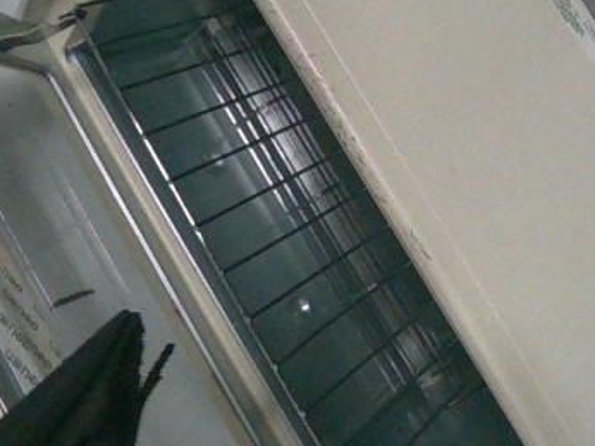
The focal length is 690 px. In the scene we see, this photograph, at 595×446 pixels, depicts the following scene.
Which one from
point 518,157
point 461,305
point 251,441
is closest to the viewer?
point 461,305

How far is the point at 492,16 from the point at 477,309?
0.140 m

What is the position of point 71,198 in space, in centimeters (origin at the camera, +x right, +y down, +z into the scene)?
(-12.2, -1.4, 37.6)

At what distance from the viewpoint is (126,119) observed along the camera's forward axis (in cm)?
36.2

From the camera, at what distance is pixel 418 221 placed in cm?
21.5

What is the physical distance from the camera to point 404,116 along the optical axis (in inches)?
9.05

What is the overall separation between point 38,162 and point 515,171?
0.251m

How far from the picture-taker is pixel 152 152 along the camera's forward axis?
13.99 inches

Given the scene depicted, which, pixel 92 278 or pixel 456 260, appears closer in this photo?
pixel 456 260

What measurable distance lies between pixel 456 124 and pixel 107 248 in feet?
0.703

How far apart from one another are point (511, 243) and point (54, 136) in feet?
0.855

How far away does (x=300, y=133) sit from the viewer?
1.369 feet

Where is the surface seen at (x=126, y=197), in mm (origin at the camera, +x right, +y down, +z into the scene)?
(-85, -13, 346)

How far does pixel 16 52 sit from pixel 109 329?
288 millimetres

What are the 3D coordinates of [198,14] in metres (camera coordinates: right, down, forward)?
(-0.057, -0.119, 0.386)

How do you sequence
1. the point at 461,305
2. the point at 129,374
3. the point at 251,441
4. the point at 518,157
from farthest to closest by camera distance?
the point at 251,441, the point at 518,157, the point at 461,305, the point at 129,374

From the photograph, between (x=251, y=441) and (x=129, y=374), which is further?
(x=251, y=441)

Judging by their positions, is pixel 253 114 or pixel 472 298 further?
pixel 253 114

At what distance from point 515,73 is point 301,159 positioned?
6.41 inches

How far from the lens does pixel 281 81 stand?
41.7 cm

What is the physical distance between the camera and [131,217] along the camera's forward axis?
1.135ft

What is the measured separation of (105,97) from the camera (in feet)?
1.164

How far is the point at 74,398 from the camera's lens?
0.082 m
